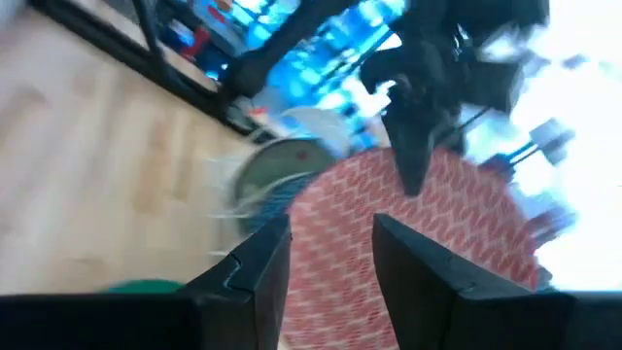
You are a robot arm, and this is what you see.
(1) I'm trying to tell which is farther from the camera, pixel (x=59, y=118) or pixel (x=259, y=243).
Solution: Pixel (x=59, y=118)
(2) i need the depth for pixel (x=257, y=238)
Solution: 8.3 centimetres
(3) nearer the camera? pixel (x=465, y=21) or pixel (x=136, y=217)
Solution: Pixel (x=465, y=21)
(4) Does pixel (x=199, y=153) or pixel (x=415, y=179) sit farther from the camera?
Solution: Pixel (x=199, y=153)
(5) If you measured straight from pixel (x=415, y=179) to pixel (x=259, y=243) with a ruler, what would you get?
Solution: 24.1 centimetres
